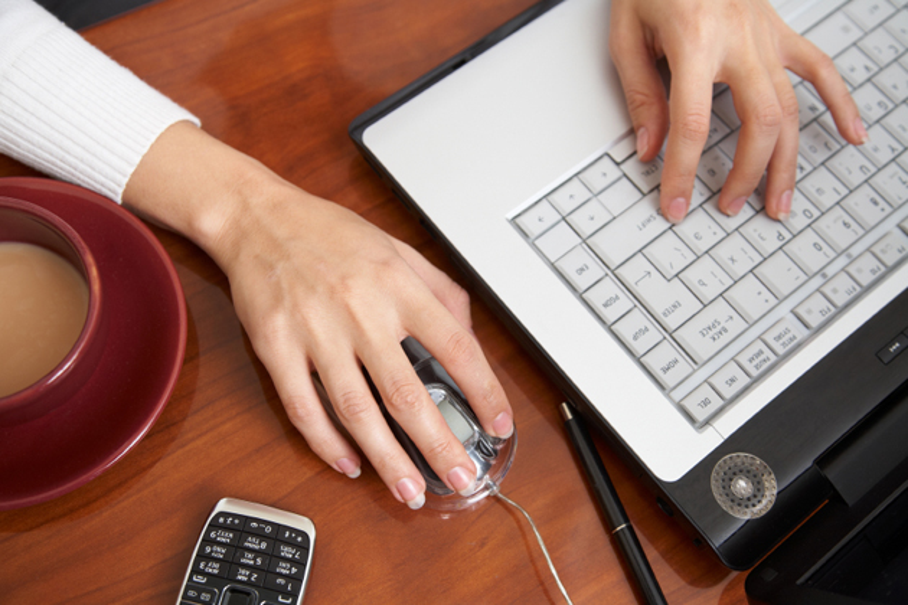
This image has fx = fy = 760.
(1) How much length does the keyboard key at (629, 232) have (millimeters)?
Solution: 35 millimeters
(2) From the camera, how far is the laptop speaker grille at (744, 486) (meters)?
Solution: 0.335 meters
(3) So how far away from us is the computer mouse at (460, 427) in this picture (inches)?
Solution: 13.3 inches
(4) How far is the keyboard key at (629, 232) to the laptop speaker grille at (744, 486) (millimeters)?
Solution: 125 millimeters
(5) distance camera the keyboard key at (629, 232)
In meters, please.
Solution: 0.359 meters
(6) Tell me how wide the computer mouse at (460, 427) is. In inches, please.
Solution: 1.9 inches
